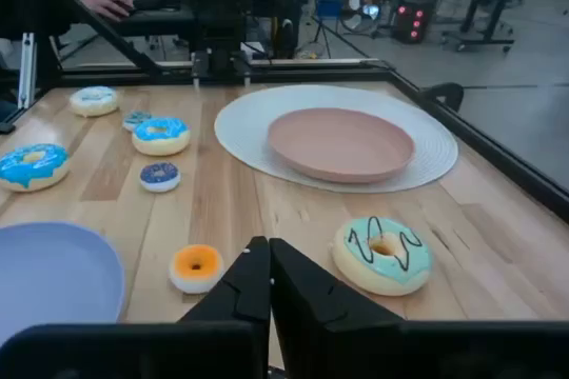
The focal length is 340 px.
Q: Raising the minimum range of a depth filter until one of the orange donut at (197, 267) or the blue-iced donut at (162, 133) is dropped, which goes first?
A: The orange donut
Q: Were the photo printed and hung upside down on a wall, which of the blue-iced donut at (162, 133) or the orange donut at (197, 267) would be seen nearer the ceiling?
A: The orange donut
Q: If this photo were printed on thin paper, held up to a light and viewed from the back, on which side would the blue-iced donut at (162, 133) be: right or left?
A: Right
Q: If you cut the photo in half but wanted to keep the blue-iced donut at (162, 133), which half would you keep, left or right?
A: Left
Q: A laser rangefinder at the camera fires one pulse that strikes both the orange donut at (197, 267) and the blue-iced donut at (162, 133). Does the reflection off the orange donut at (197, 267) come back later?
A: No
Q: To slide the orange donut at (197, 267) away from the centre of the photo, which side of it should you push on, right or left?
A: Right
